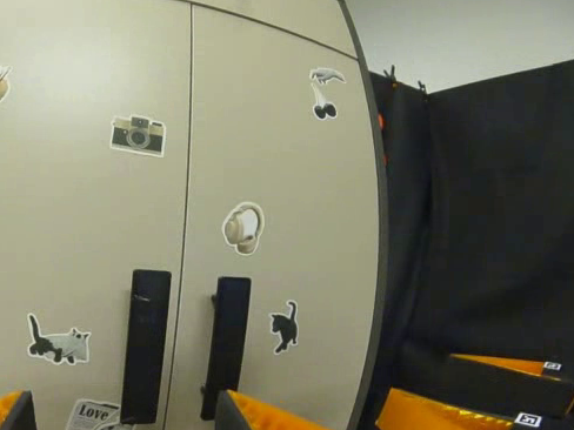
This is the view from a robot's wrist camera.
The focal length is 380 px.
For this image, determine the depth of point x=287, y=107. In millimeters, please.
Estimated at 400 mm.
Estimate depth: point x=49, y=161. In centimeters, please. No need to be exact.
Depth: 25 cm.
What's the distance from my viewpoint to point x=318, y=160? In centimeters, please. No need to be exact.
Depth: 41 cm.
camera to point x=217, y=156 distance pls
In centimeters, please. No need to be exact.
Estimated at 34 cm.
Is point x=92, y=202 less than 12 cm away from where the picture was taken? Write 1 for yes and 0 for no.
0
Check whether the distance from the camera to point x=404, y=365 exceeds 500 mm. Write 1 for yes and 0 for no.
1
